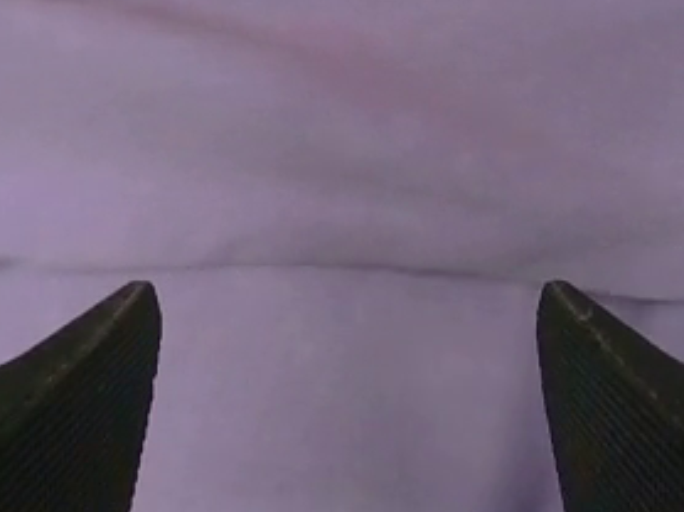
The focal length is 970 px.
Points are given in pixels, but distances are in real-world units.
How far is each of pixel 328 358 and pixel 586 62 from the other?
0.090 meters

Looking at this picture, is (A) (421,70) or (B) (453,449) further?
(B) (453,449)

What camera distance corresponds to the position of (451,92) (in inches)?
8.16

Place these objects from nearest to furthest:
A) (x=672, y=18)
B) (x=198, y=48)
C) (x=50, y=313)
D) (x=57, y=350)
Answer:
1. (x=57, y=350)
2. (x=672, y=18)
3. (x=198, y=48)
4. (x=50, y=313)

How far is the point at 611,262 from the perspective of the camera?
0.681 feet

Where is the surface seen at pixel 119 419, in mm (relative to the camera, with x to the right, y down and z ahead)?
(-28, 21, 126)

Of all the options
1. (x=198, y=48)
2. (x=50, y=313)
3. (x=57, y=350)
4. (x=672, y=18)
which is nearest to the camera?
(x=57, y=350)

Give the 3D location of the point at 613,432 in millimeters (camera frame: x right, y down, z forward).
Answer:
(30, 19, 107)

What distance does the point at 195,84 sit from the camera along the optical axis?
22.0 cm

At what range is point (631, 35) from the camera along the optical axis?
0.641 ft

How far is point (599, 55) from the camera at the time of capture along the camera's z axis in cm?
19.8

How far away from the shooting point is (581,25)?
0.197 m

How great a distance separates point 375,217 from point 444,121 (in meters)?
0.027

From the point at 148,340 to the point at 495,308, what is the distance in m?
0.097

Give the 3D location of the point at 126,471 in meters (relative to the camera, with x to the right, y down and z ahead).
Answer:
(-0.028, 0.028, 0.131)

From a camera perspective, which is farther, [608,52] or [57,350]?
[608,52]

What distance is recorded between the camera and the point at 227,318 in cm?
23.4

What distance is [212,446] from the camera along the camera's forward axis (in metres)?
0.243

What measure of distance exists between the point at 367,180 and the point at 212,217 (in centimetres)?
3.9

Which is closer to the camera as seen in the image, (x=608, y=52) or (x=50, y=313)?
(x=608, y=52)

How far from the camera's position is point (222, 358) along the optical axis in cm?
23.7

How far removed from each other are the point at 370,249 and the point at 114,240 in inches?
2.50

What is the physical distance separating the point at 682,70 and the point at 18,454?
15.5cm
